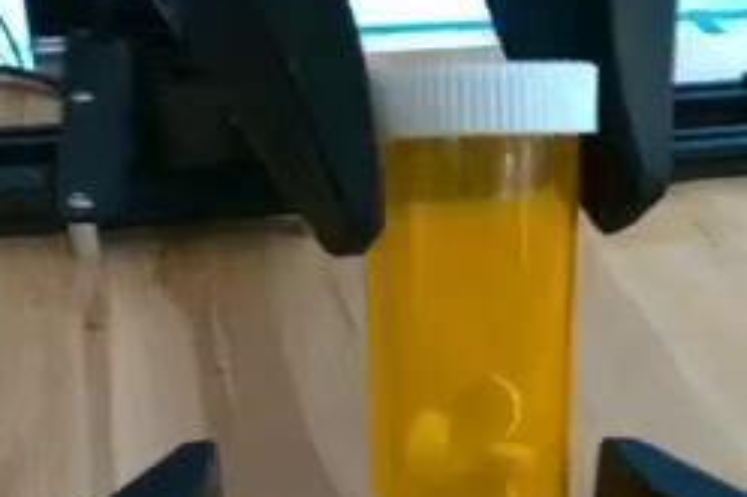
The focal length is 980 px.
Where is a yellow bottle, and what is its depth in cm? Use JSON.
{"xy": [480, 341], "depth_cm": 9.7}
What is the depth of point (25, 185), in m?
0.445
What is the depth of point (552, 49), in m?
0.111
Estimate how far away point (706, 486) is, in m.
0.092
